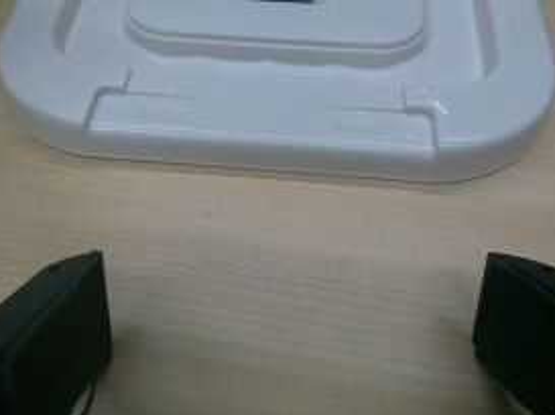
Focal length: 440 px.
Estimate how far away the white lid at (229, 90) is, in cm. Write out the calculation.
True span ≈ 15.5 cm
Edge pixels: (9, 90), (553, 90)
Span in pixels = 553 - 9 = 544 px
Distance from the camera = focal length × true span / span in pixels = 440 × 15.5 / 544 = 12.5 cm
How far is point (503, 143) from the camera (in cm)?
11.7
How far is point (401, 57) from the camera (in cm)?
13.7
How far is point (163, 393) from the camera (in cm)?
9.9
